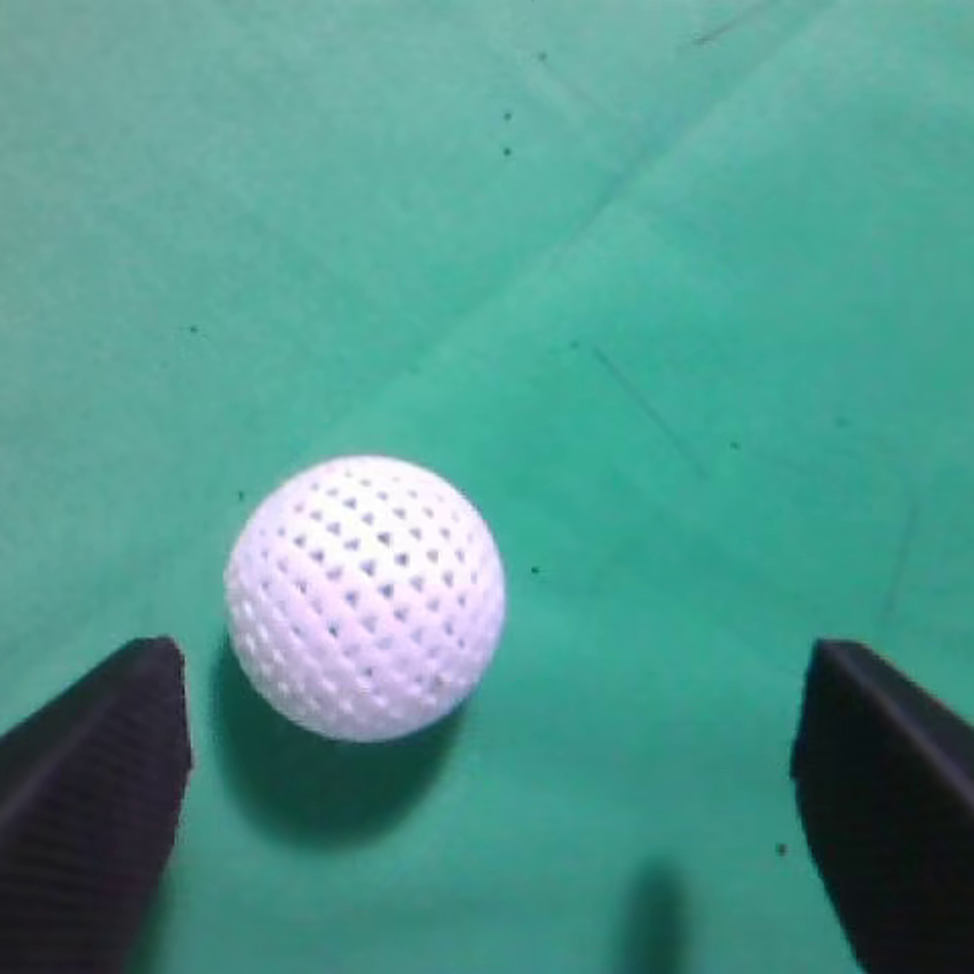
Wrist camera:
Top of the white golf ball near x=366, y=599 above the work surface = 4.4 centimetres
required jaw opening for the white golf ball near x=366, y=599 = 3.7 centimetres
